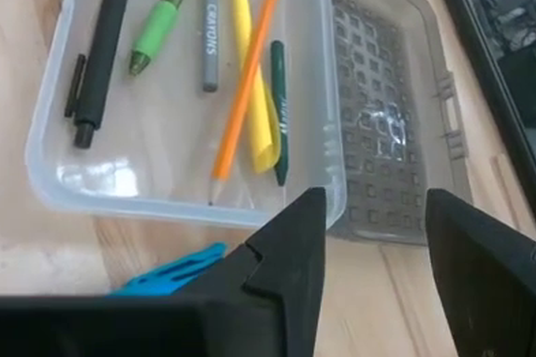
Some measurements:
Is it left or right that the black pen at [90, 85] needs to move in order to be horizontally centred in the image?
right
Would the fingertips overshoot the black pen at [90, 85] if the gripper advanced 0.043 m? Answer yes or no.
no
